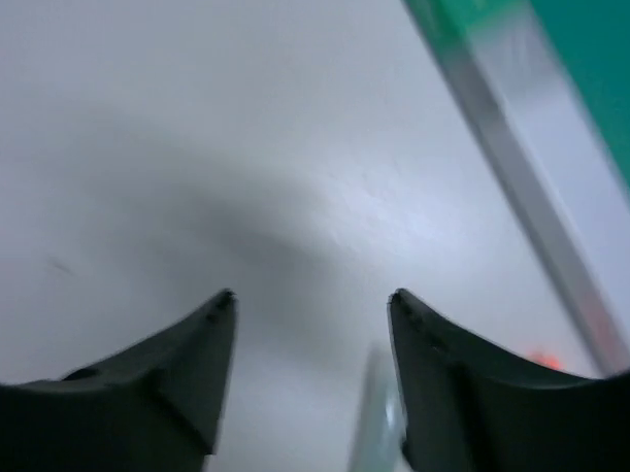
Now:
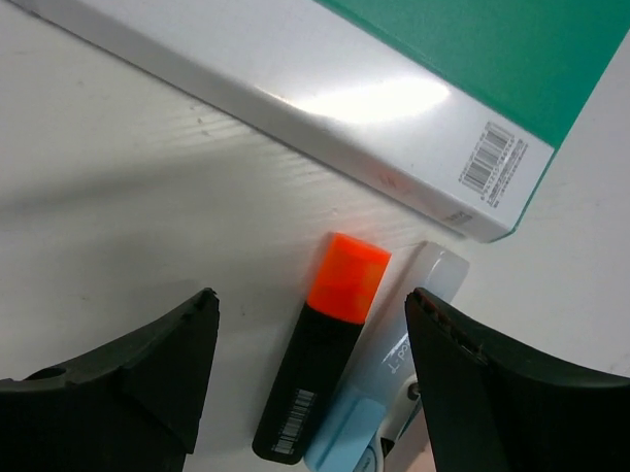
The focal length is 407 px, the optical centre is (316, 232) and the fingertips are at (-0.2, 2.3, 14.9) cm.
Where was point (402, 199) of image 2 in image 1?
[600, 350]
